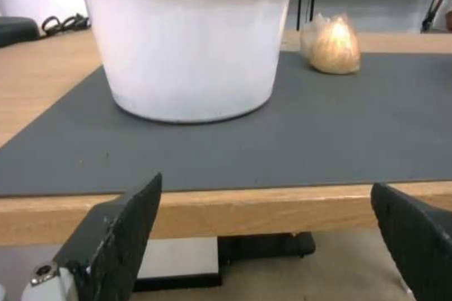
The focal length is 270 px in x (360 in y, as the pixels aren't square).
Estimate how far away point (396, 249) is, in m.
0.108
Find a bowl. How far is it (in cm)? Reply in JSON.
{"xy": [185, 50], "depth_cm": 23.5}
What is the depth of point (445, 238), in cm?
8.3
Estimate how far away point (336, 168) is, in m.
0.227
